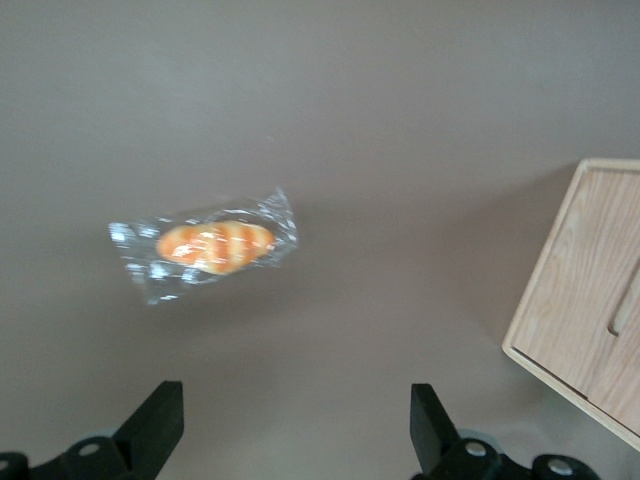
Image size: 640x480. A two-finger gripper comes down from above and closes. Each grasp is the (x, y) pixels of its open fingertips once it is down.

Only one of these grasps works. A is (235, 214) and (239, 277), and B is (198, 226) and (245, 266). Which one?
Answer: A

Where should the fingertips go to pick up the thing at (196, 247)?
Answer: [[217, 214], [226, 278]]

